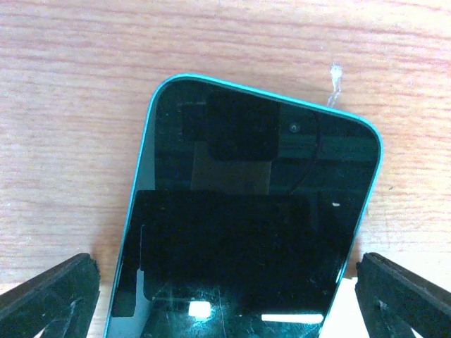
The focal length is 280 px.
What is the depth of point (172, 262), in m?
0.091
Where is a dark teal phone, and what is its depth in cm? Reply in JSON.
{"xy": [254, 182], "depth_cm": 8.7}
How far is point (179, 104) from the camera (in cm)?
8.2
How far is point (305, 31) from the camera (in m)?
0.087
